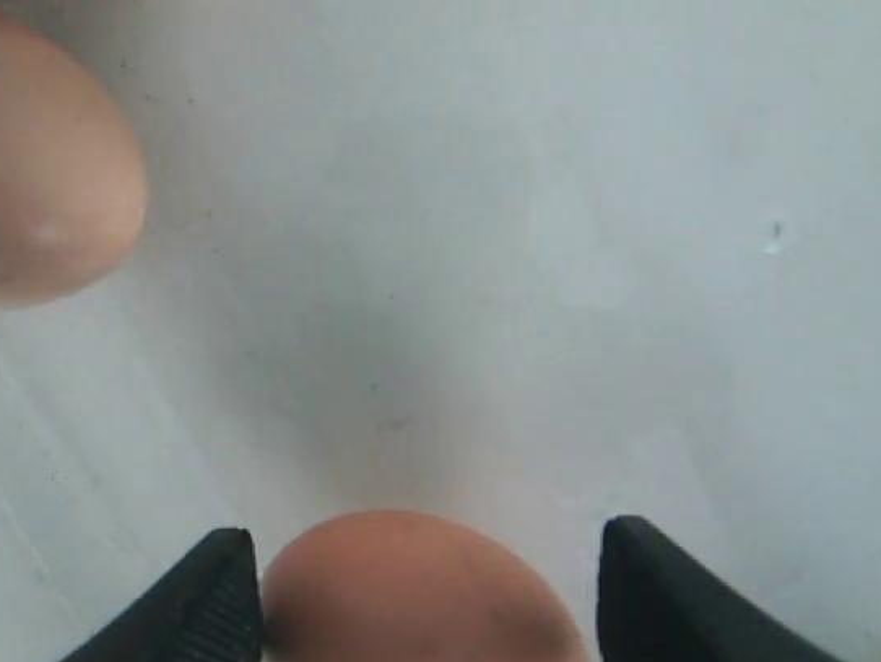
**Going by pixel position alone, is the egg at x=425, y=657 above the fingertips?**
No.

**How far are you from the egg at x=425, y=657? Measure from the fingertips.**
1.2 centimetres.

